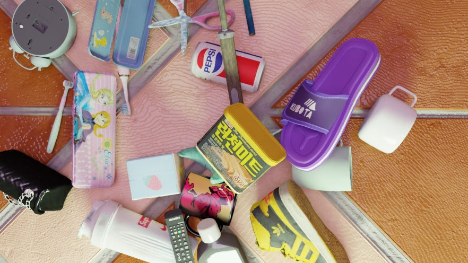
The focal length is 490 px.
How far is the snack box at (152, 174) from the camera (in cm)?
93.6
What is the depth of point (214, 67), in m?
0.890
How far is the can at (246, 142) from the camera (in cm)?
87.7
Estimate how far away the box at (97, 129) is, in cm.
98.2
